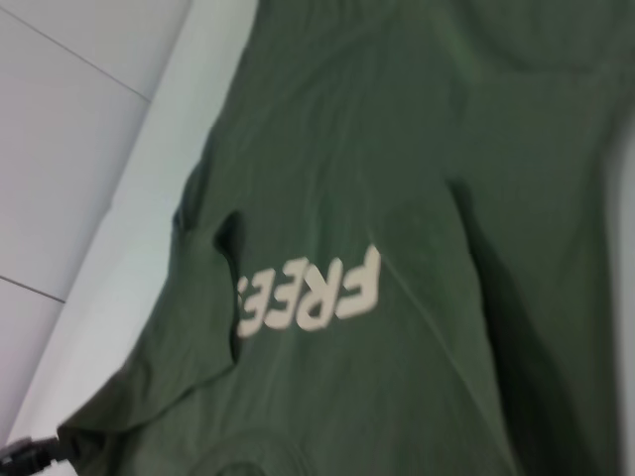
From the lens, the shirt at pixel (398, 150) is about 41.0 cm away.
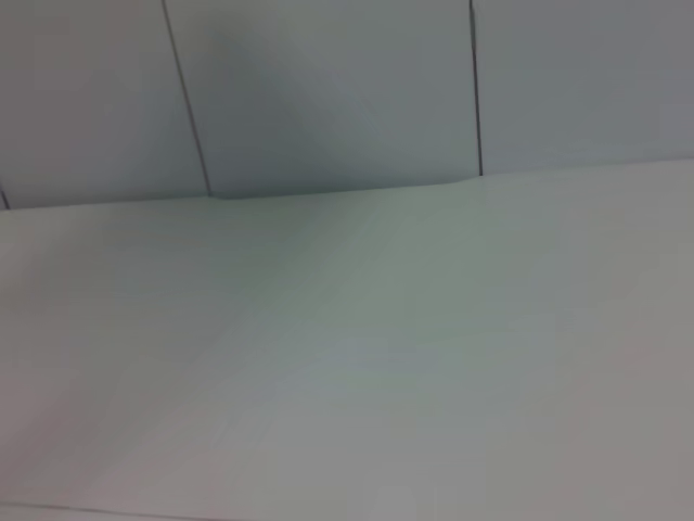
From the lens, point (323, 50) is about 82.8 cm away.
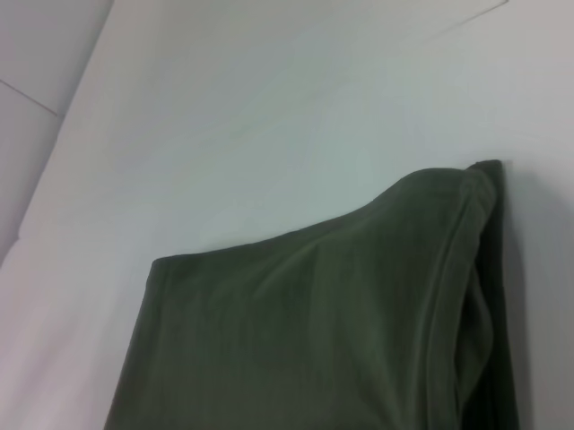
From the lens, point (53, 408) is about 47.5 cm away.
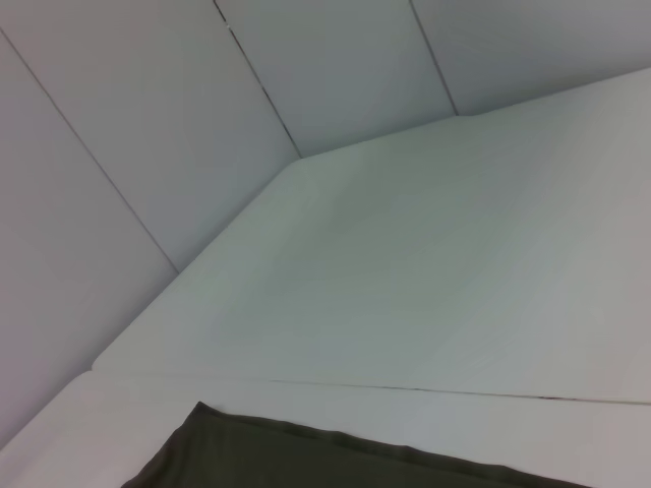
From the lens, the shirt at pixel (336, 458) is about 50.7 cm away.
